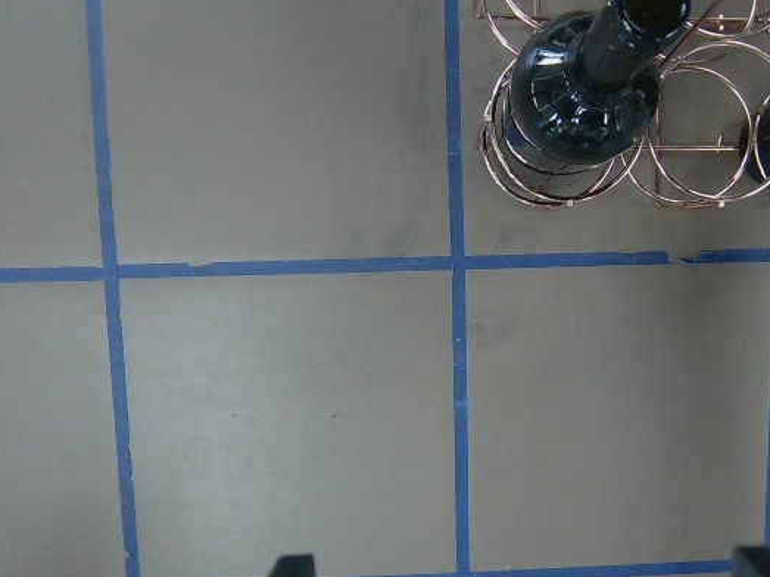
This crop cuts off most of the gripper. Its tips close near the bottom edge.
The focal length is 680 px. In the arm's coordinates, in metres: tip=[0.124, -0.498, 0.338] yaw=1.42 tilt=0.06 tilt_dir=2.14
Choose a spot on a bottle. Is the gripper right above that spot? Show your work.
Bottle: pixel (585, 78)
Where the gripper would land: (467, 369)
Error right in the picture ≈ 0.045 m
Error up in the picture ≈ 0.150 m
Picture right, in the arm's axes = (cos(yaw), sin(yaw)) = (cos(1.42), sin(1.42)) = (0.150, 0.989)
Picture up, in the arm's axes = (-sin(yaw), cos(yaw)) = (-0.989, 0.150)
Move = error right × picture right + error up × picture up = 0.045 × (0.150, 0.989) + 0.150 × (-0.989, 0.150) = (-0.142, 0.067) m
New position = tip + move = (0.124, -0.498) + (-0.142, 0.067) = (-0.018, -0.431) m
Length of the move = √((-0.142)² + 0.067²) = 0.157 m
Lined up (within 0.02 m)? 0.157 ≥ 0.02, so no
